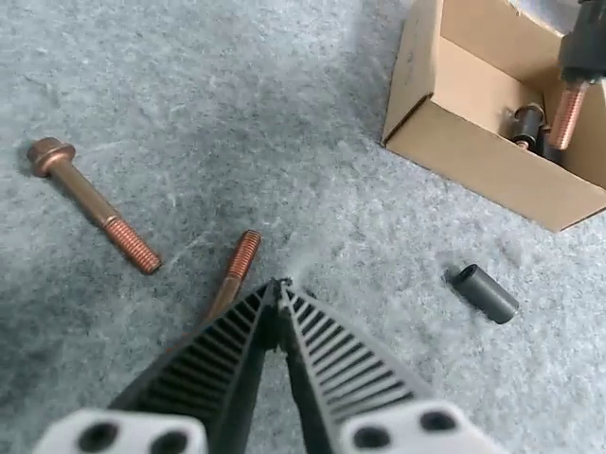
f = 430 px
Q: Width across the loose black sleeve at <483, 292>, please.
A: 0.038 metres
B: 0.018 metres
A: B
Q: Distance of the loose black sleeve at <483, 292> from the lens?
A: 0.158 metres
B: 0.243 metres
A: B
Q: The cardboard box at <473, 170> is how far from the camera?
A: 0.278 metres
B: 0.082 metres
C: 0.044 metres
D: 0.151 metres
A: A
